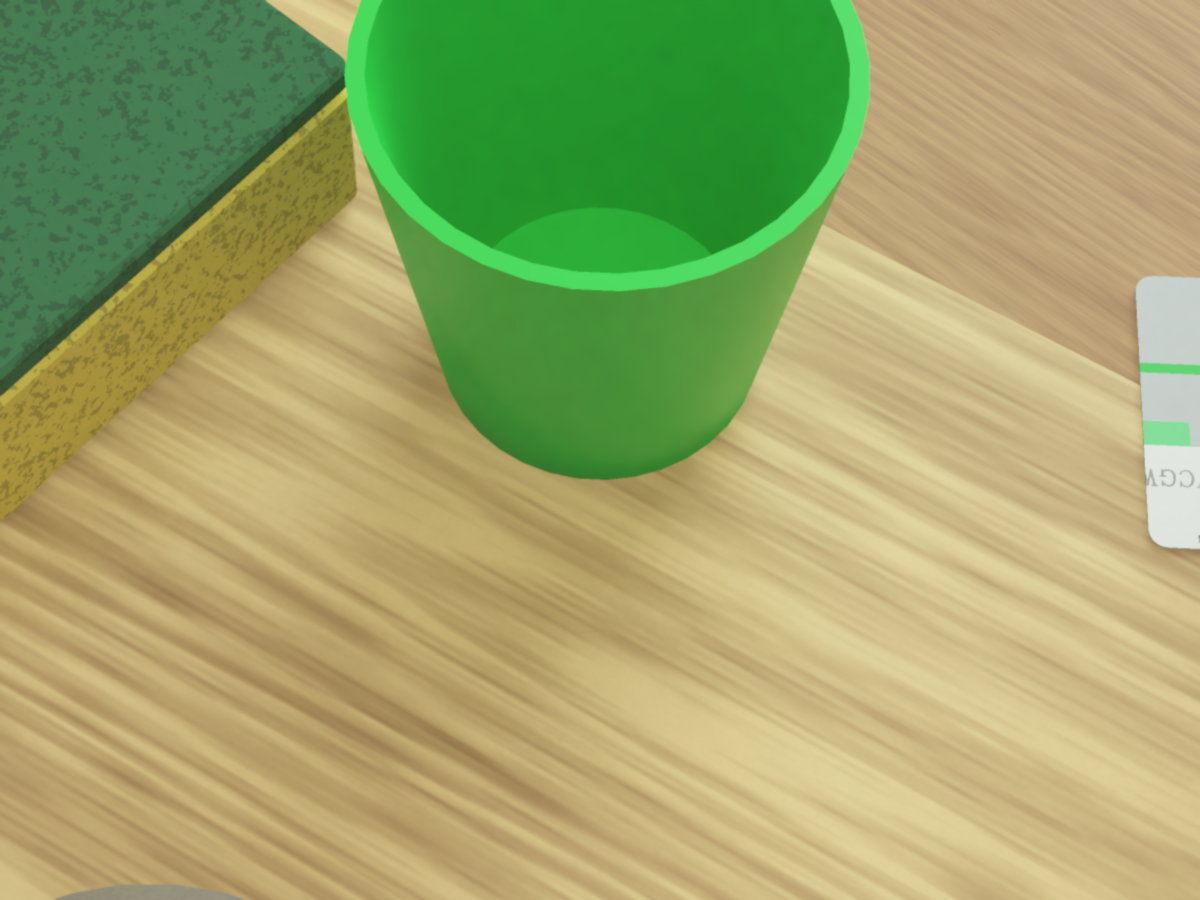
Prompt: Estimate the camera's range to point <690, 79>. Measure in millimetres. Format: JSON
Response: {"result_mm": 514}

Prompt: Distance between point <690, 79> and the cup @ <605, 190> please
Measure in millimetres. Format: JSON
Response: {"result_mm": 34}

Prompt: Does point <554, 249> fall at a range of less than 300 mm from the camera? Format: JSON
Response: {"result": false}

